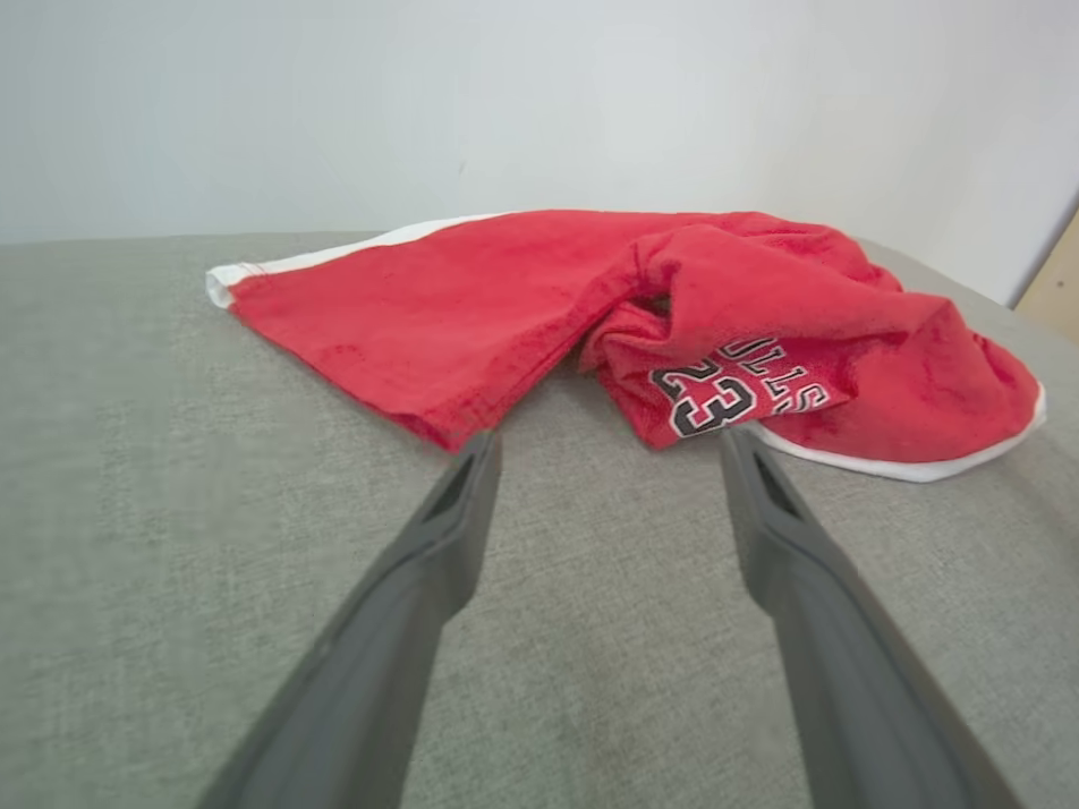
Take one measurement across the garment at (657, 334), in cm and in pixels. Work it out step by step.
Actual size ~ 35.0 cm
Opposite edges: (220, 305), (1014, 358)
Apparent size = sqrt((1014 - 220)**2 + (358 - 305)**2) = 796 px
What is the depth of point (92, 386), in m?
0.174
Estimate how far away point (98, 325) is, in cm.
20.1
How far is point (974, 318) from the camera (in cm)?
43.4
